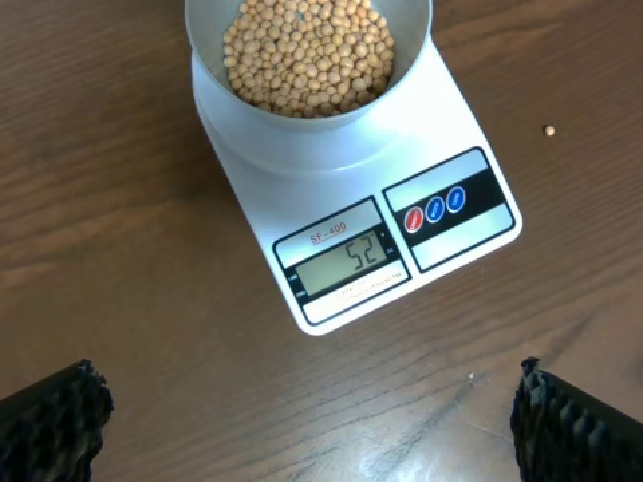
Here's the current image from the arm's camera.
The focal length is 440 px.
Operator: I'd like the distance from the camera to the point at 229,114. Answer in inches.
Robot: I'd say 9.3 inches.
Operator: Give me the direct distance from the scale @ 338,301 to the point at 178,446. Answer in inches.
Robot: Best guess: 5.1 inches.
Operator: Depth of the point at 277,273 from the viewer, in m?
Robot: It's 0.255 meters away.
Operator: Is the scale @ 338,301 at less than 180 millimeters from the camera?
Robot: Nope
